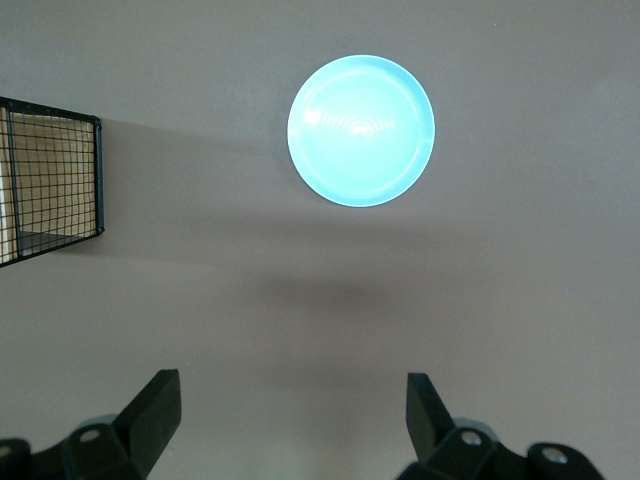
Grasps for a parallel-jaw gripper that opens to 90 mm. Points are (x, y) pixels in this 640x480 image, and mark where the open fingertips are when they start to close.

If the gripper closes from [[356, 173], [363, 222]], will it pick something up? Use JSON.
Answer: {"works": true}

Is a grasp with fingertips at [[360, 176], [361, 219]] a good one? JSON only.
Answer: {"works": true}

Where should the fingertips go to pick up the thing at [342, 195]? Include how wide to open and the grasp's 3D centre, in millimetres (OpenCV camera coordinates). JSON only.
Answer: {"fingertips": [[388, 175], [404, 199]], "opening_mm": 38, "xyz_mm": [98, -71, 512]}

